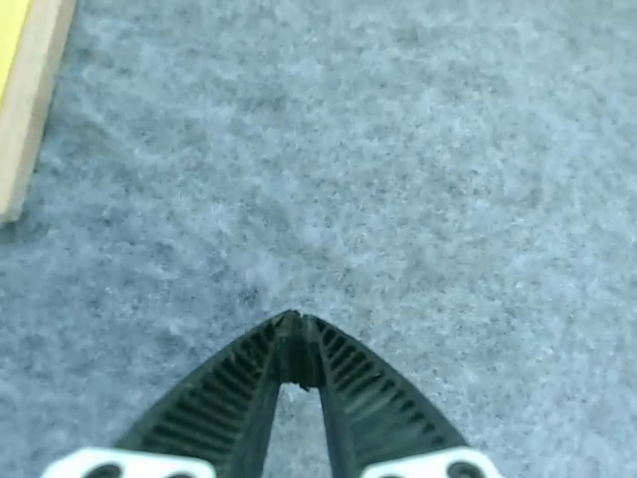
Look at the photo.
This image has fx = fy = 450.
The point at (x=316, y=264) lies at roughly 6 inches from the camera.
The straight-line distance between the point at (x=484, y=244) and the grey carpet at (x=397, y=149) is 2 inches.
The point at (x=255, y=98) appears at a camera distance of 6 inches.
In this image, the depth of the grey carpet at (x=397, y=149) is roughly 6 inches.
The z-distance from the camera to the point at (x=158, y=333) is 5 inches.
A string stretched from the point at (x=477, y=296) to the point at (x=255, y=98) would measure 4 inches.
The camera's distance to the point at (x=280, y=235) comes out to 6 inches.
